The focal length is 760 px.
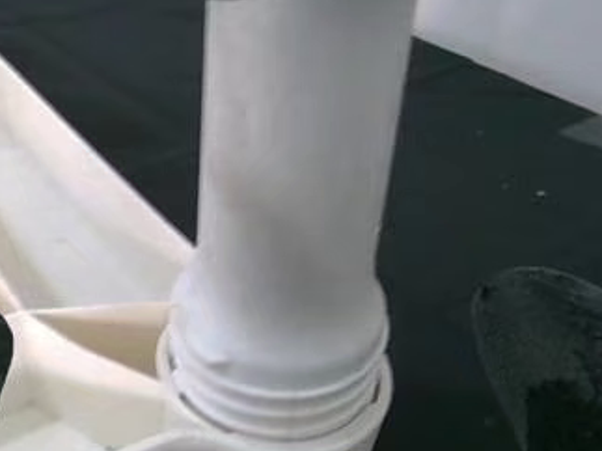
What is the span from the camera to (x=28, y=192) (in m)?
0.318

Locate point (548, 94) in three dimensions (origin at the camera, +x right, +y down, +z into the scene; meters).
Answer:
(0.144, -0.077, 0.472)

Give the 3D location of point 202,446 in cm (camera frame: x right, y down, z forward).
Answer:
(-2.4, 5.3, 18.0)

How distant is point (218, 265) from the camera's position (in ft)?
0.555

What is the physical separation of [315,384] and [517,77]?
0.357 m

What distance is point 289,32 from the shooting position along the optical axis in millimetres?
135

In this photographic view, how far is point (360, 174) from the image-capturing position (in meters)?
0.155

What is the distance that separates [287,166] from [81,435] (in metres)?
0.110

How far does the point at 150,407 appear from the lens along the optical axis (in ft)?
0.628

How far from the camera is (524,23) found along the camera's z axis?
18.48 inches

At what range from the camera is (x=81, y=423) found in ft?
0.680

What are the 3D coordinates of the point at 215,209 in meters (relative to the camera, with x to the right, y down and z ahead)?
(-0.019, -0.003, 0.162)

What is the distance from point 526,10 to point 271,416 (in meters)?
0.362

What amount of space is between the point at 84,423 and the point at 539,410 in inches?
5.98

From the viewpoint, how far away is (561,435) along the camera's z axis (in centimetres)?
8.2

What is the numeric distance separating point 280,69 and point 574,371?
7.9cm

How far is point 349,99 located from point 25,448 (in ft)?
0.441

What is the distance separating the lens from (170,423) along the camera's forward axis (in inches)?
7.31
